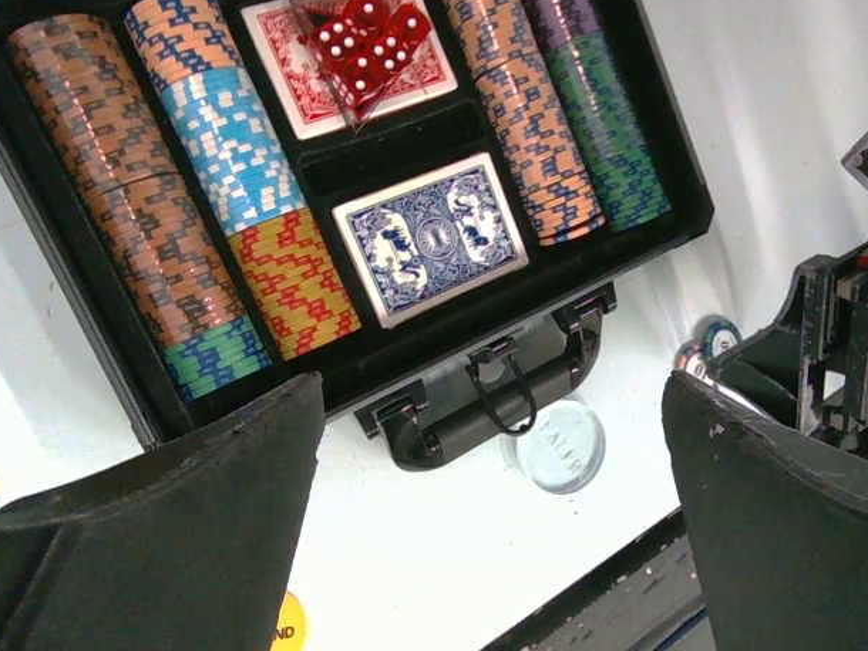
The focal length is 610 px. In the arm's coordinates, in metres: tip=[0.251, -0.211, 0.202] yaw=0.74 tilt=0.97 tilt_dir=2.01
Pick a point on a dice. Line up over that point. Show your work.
Dice: pixel (356, 40)
Going straight down, the gripper lands at: (365, 363)
Offset right in the image ≈ -0.008 m
Offset up in the image ≈ 0.150 m
Image right, in the arm's axes = (cos(yaw), sin(yaw)) = (cos(0.74), sin(0.74)) = (0.738, 0.674)
Image up, in the arm's axes = (-sin(yaw), cos(yaw)) = (-0.674, 0.738)
Move = offset right · image right + offset up · image up = -0.008 · (0.738, 0.674) + 0.150 · (-0.674, 0.738) = (-0.107, 0.105) m
Target = tip + move = (0.251, -0.211) + (-0.107, 0.105) = (0.144, -0.106) m
Length of the move = √((-0.107)² + 0.105²) = 0.150 m
Lined up already (within 0.02 m)? 0.150 ≥ 0.02, so no
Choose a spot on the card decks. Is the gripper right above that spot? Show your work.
Card decks: pixel (434, 240)
Going straight down, the gripper lands at: (365, 363)
Offset right in the image ≈ 0.038 m
Offset up in the image ≈ 0.063 m
Image right, in the arm's axes = (cos(yaw), sin(yaw)) = (cos(0.74), sin(0.74)) = (0.738, 0.674)
Image up, in the arm's axes = (-sin(yaw), cos(yaw)) = (-0.674, 0.738)
Move = offset right · image right + offset up · image up = 0.038 · (0.738, 0.674) + 0.063 · (-0.674, 0.738) = (-0.014, 0.072) m
Target = tip + move = (0.251, -0.211) + (-0.014, 0.072) = (0.237, -0.139) m
Length of the move = √((-0.014)² + 0.072²) = 0.073 m
Lined up (within 0.02 m)? 0.073 ≥ 0.02, so no
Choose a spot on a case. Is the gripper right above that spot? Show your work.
Case: pixel (545, 273)
Going straight down, the gripper lands at: (365, 363)
Offset right in the image ≈ 0.096 m
Offset up in the image ≈ 0.046 m
Image right, in the arm's axes = (cos(yaw), sin(yaw)) = (cos(0.74), sin(0.74)) = (0.738, 0.674)
Image up, in the arm's axes = (-sin(yaw), cos(yaw)) = (-0.674, 0.738)
Move = offset right · image right + offset up · image up = 0.096 · (0.738, 0.674) + 0.046 · (-0.674, 0.738) = (0.040, 0.099) m
Target = tip + move = (0.251, -0.211) + (0.040, 0.099) = (0.291, -0.112) m
Length of the move = √(0.040² + 0.099²) = 0.107 m
Lined up (within 0.02 m)? 0.107 ≥ 0.02, so no
